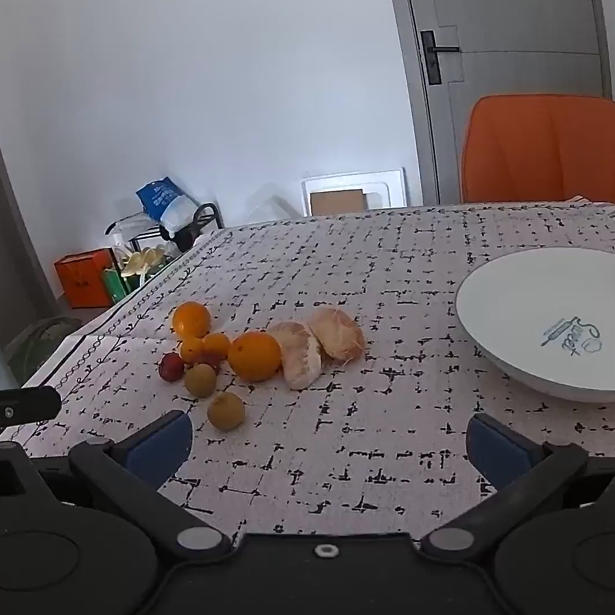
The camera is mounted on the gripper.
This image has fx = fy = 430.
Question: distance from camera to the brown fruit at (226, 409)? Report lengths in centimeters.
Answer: 29.5 cm.

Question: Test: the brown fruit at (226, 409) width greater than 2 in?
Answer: No.

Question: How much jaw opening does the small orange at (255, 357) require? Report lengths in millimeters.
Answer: 43 mm.

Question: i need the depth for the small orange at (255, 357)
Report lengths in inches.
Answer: 13.1 in.

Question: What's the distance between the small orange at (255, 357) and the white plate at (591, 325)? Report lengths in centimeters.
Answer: 27.9 cm.

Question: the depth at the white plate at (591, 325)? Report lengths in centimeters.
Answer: 31.3 cm.

